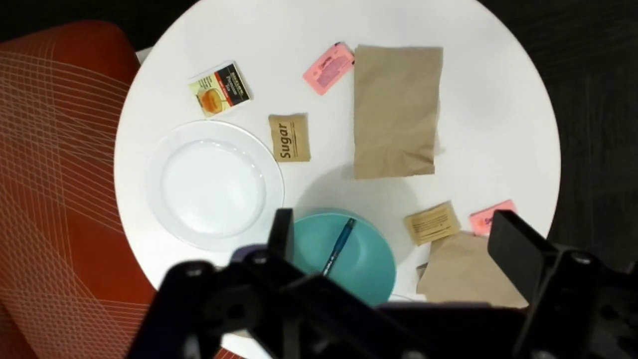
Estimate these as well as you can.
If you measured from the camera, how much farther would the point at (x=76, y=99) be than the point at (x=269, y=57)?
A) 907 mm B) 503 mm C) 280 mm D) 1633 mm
C
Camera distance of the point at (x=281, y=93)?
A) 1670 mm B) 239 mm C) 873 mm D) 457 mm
D
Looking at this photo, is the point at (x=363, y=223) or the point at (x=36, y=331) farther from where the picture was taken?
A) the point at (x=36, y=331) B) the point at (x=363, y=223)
A
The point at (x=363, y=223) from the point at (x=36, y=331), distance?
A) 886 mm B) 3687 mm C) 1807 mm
A
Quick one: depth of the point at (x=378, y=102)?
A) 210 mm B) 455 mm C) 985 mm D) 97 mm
B
